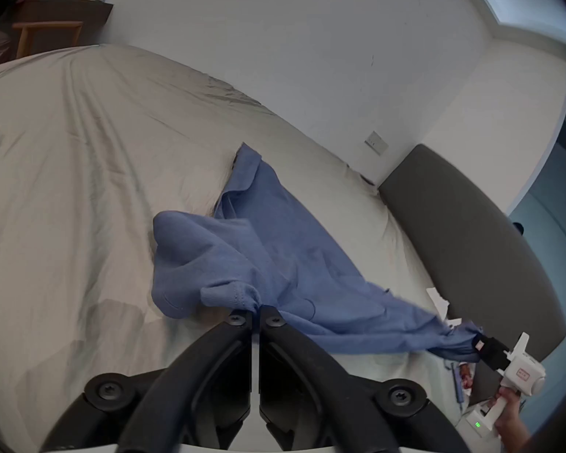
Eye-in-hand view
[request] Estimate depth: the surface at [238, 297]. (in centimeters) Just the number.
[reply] 10.6
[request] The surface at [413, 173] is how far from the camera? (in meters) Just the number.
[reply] 1.198
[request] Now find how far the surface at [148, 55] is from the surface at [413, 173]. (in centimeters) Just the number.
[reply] 172.5
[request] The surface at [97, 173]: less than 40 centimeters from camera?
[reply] Yes
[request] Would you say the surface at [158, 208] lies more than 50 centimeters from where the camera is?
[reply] No
